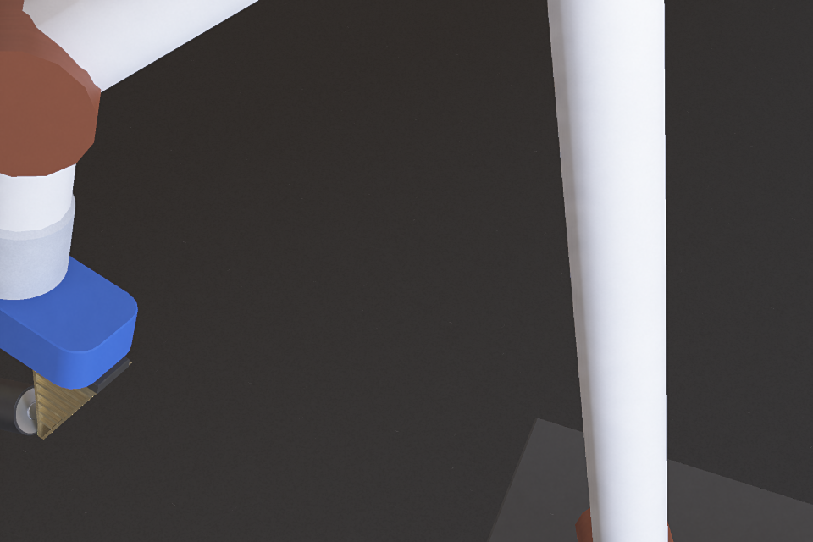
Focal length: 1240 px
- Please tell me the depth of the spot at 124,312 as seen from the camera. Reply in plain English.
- The spot at 124,312 has a depth from the camera of 0.58 m.
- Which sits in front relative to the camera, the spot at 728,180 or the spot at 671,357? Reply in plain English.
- In this photo, of the spot at 728,180 and the spot at 671,357, the one closer to the camera is the spot at 671,357.
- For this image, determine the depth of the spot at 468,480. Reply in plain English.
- The spot at 468,480 appears at a camera distance of 1.94 m.
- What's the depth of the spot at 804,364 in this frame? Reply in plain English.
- The scene depth at the spot at 804,364 is 2.15 m.
